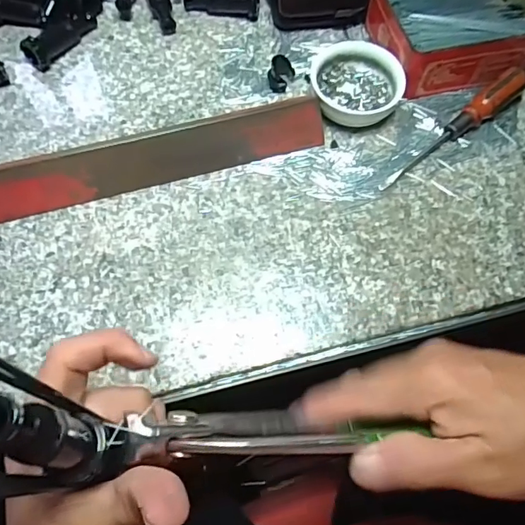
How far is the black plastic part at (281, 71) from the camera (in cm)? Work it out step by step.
Opposite edges: (281, 54), (281, 93)
Physical size ≈ 3.1 cm
Size in the image = 93 − 54 = 39 px
Focal length ≈ 500 px
Depth = focal length × physical size / size in the image = 500 × 3.1 / 39 = 39.7 cm
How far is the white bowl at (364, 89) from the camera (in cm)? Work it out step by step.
Opposite edges: (310, 82), (406, 82)
Physical size ≈ 7.6 cm
Size in the image = 406 − 310 = 96 px
Depth = focal length × physical size / size in the image = 500 × 7.6 / 96 = 39.6 cm
